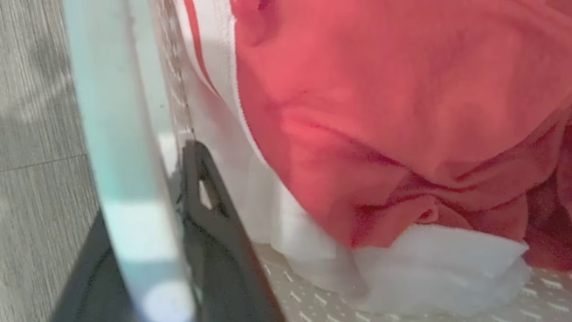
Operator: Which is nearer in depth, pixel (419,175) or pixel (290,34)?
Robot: pixel (290,34)
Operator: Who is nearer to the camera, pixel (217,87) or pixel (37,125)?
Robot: pixel (217,87)
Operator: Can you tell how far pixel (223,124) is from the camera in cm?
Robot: 16.7
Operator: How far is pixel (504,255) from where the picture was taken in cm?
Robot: 20.3
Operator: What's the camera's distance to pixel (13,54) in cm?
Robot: 20.4
